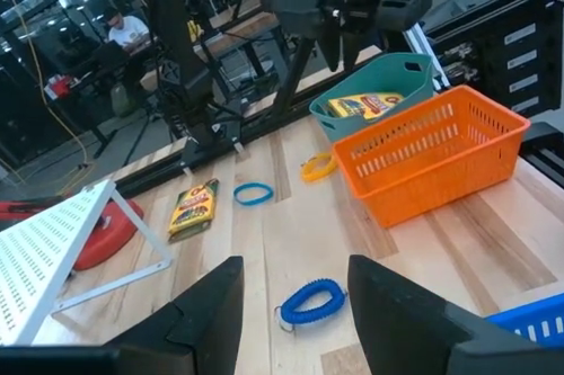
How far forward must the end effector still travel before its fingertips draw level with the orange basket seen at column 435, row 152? around 0.307 meters
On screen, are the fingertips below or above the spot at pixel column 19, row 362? above
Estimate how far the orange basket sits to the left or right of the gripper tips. right 0.178 meters
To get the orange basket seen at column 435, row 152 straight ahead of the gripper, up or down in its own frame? down
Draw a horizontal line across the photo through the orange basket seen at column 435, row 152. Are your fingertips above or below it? below
